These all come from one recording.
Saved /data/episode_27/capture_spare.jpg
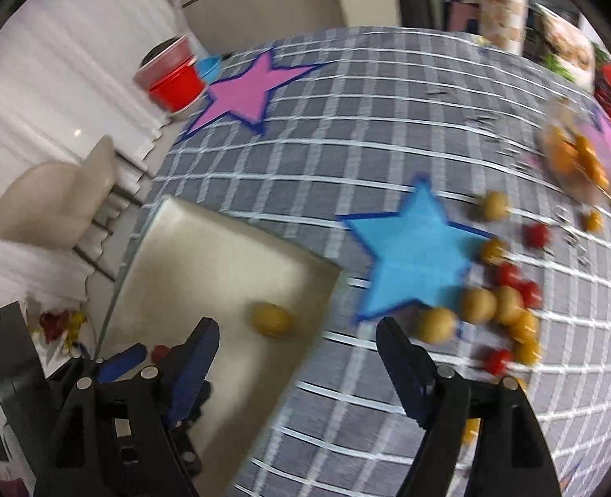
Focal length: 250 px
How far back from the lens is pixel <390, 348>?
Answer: 9.2 cm
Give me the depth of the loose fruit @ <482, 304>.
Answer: 13.3 cm
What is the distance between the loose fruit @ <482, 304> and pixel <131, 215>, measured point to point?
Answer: 152.7 cm
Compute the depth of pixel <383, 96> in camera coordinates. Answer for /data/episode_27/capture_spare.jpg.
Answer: 23.9 cm
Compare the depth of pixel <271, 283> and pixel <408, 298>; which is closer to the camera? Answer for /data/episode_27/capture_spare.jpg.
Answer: pixel <408, 298>
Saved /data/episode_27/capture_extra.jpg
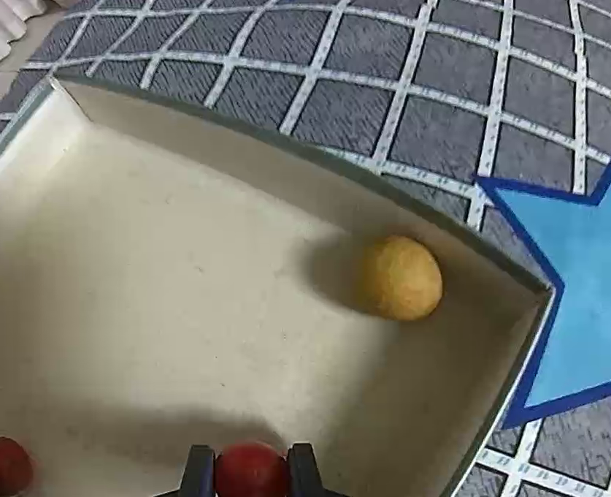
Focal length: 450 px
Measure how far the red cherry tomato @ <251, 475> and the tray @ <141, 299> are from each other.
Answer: 8.0 cm
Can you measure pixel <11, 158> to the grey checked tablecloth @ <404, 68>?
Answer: 17.5 cm
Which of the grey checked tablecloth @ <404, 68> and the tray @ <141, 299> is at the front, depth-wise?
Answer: the tray
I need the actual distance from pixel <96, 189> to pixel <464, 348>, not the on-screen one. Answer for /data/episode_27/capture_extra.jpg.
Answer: 15.7 cm
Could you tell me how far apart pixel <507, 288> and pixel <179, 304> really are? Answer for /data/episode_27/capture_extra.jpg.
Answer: 10.6 cm
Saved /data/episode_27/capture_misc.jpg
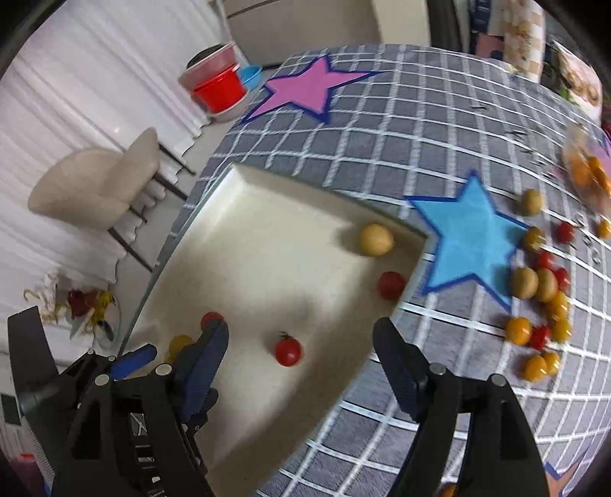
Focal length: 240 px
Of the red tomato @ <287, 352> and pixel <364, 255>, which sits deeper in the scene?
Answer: pixel <364, 255>
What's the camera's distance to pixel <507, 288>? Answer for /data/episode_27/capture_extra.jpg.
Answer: 11.6 cm
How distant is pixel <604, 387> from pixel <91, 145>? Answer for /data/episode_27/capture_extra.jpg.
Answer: 23.1 cm
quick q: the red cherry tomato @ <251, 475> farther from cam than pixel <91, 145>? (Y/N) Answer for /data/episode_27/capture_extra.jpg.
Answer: N
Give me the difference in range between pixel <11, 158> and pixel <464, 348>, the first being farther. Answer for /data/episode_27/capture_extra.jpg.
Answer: 3.3 cm
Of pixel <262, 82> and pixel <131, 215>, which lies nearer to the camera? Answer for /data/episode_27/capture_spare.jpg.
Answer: pixel <262, 82>
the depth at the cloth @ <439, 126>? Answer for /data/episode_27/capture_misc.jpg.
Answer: 19.9 cm
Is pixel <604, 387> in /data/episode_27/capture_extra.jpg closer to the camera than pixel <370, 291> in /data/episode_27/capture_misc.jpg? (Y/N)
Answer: Y
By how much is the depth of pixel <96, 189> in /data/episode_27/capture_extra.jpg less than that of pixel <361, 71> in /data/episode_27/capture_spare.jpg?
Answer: 8.5 cm
